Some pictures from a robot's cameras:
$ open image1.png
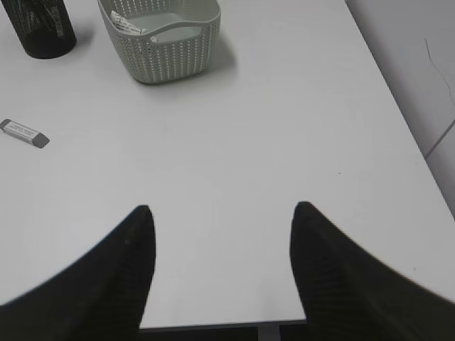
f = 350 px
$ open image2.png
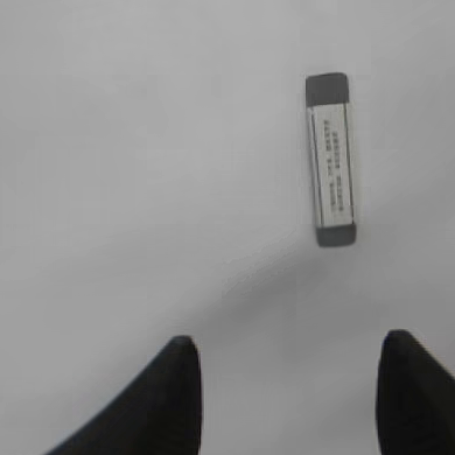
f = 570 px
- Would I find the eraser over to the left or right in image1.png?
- Left
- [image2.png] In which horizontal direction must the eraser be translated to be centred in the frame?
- Left
